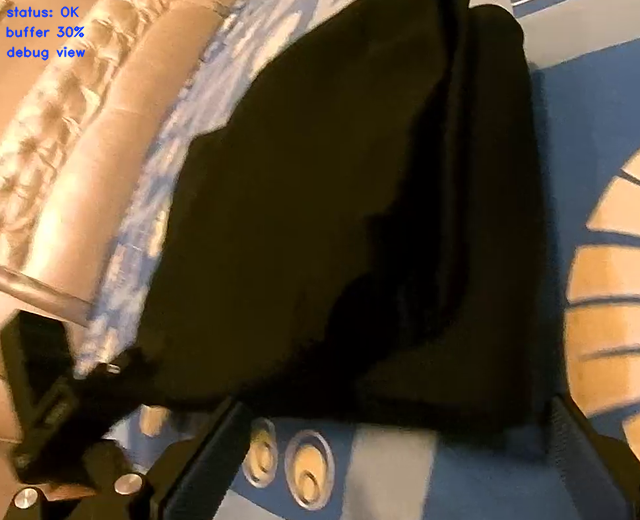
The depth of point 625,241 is 9.4 cm.
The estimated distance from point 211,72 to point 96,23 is 79.1 cm.
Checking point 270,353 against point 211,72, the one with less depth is point 270,353.
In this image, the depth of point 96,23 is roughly 121.0 cm.
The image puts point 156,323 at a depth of 25.4 cm.
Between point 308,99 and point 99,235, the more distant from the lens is point 99,235.
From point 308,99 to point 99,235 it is 108.5 cm.
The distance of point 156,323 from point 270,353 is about 15.4 cm.
